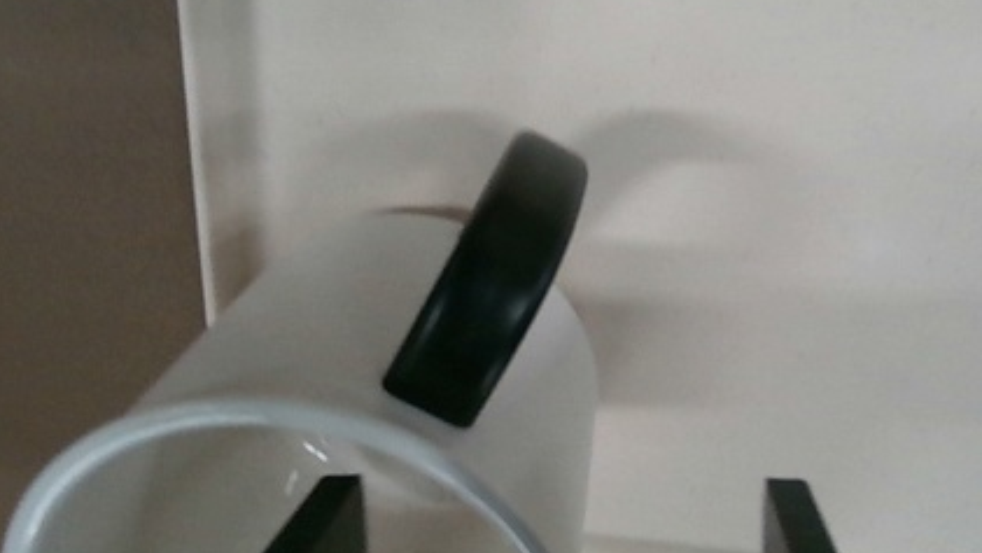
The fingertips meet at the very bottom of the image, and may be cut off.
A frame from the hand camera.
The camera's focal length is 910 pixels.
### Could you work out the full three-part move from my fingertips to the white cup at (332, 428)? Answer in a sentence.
The displacement from the fingertips to the white cup at (332, 428) in the end-effector frame is 0.031m to the left, 0.033m up and 0.032m back.

